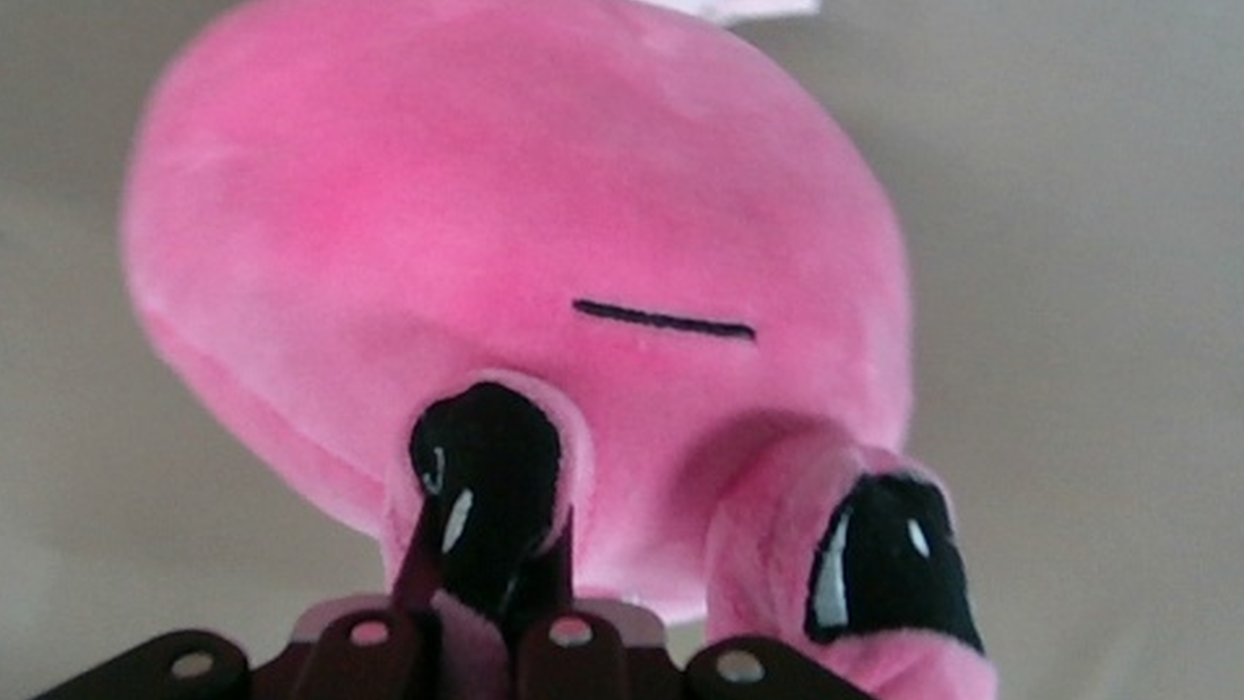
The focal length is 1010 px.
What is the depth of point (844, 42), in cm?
53.3
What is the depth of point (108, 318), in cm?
51.2
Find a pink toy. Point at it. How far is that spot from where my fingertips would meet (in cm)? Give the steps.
Where the fingertips would meet: at (494, 595), depth ≈ 16.4 cm
Pink toy: at (500, 243), depth ≈ 17.7 cm
Forward = object depth - fingertip depth = 17.7 - 16.4 = 1.3 cm
Right of the fingertips ≈ 0.0 cm
Down from the fingertips ≈ -5.7 cm
Distance = sqrt(forward^2 + right^2 + down^2) = sqrt(1.3^2 + 0.0^2 + (-5.7)^2) = 5.8 cm
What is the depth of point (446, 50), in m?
0.20
